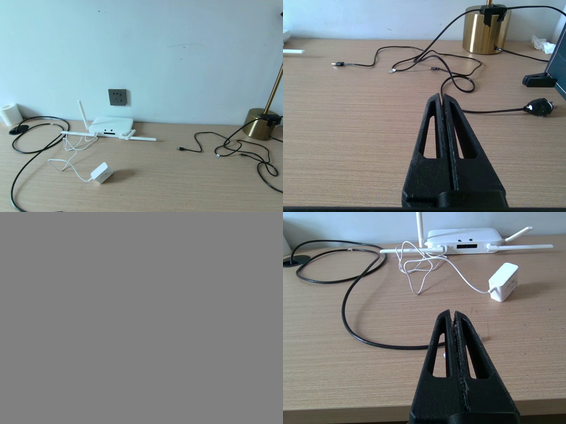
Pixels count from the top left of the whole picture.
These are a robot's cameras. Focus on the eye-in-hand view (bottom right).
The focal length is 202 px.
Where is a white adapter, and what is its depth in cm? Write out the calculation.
Position in the image: (503, 282)
Edge pixels: (490, 296), (517, 266)
Size in the image = √((517 - 490)² + (296 - 266)²) = 40 px
Real size ≈ 7.2 cm
Depth = focal length × real size / size in the image = 202 × 7.2 / 40 = 36.4 cm
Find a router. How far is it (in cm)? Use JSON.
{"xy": [463, 238], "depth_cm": 57.4}
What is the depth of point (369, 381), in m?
0.262
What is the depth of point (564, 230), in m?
0.657
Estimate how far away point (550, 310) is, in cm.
35.5
